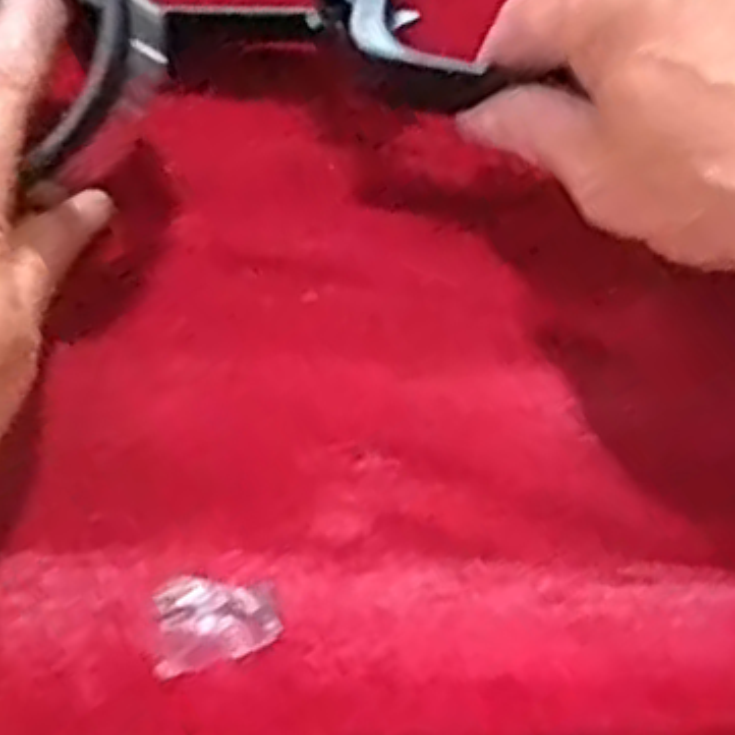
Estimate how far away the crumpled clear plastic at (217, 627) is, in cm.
28.9
